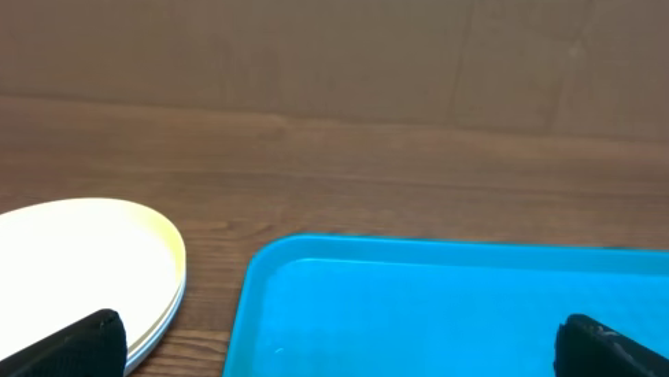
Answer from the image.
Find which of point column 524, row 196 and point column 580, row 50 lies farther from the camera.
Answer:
Point column 580, row 50 is more distant.
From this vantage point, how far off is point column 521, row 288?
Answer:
I'd say 34.9 centimetres.
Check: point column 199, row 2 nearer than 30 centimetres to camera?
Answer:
No.
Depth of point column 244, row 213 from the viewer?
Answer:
Around 41.3 centimetres.
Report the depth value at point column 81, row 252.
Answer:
34.2 centimetres.
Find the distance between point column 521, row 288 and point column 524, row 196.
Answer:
Around 15.4 centimetres.
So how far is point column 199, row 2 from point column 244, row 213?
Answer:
29.6 centimetres
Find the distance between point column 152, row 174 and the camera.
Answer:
Close to 45.7 centimetres.
